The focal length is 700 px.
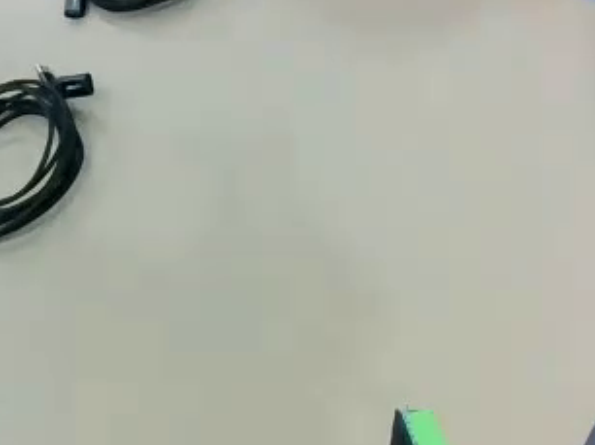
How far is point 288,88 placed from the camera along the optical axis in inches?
20.26

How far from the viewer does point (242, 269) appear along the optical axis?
1.461 ft

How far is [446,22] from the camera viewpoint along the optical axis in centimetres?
52.6

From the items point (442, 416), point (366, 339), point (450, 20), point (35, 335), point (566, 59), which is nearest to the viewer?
point (442, 416)

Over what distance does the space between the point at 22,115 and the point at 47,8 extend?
0.432ft

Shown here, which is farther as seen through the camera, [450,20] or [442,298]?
[450,20]

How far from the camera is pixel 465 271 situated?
0.425 m

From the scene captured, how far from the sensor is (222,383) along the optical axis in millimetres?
409

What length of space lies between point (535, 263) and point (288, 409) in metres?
0.174

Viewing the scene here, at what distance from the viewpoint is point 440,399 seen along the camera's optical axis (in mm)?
388

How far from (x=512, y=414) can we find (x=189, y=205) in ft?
0.819

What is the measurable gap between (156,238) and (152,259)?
0.053 feet

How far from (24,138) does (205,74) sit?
15.4cm

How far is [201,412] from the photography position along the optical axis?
401 mm

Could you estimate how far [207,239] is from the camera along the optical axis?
1.508ft

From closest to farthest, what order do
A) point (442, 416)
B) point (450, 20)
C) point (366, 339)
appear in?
point (442, 416) → point (366, 339) → point (450, 20)

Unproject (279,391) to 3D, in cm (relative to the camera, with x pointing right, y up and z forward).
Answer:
(-0.9, -9.8, 40.2)

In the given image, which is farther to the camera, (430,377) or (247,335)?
(247,335)

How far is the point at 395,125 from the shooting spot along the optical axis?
1.590 feet

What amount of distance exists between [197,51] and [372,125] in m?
0.160

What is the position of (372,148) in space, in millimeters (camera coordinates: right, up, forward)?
(52, 50, 477)

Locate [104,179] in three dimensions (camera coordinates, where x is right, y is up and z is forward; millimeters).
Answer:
(-139, 32, 496)

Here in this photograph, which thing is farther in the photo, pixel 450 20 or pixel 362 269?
pixel 450 20
